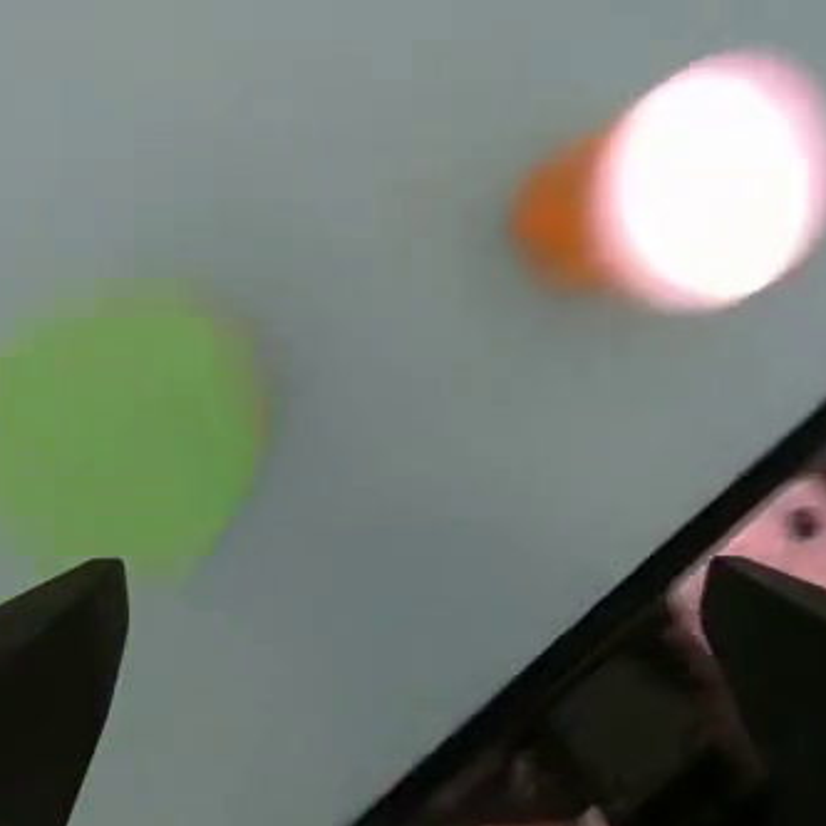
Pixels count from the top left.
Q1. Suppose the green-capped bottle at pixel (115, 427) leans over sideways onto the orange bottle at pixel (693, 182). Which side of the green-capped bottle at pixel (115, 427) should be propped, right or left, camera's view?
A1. Right.

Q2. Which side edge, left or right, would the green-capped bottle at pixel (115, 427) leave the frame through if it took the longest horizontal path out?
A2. Right.

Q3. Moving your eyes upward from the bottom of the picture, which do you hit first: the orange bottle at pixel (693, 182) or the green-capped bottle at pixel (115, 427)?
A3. The green-capped bottle.

